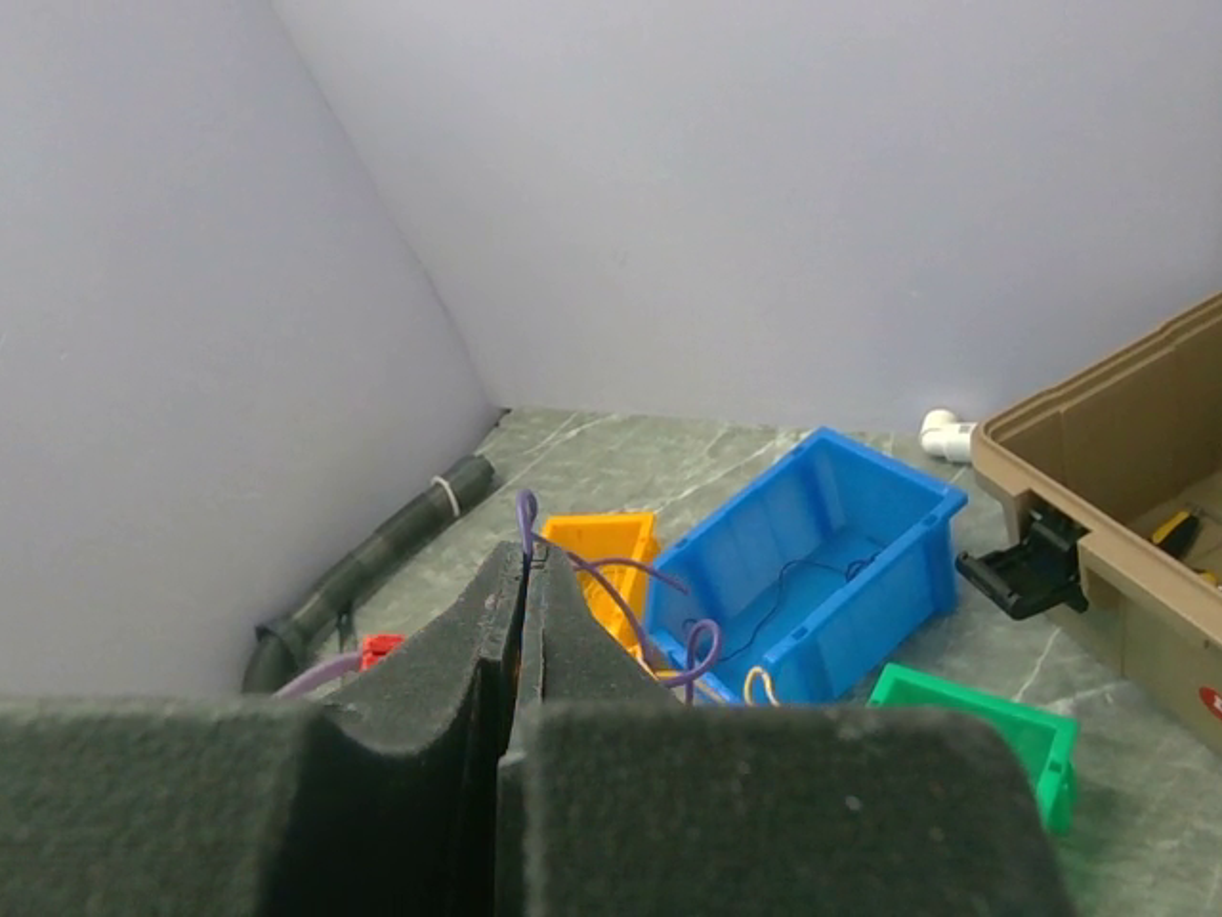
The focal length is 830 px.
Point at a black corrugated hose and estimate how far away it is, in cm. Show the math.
Position in the image: (291, 635)
Endpoints: (243, 682), (482, 456)
Size in pixels = √((482 − 243)² + (682 − 456)²) = 329 px
Actual size ≈ 37.8 cm
Depth = focal length × actual size / size in pixels = 830 × 37.8 / 329 = 95.4 cm
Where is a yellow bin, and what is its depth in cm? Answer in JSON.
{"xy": [598, 535], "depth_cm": 83.1}
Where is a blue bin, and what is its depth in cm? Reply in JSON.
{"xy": [812, 564], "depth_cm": 77.1}
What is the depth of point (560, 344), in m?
1.066
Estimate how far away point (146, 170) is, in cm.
82.6
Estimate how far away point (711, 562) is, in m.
0.722
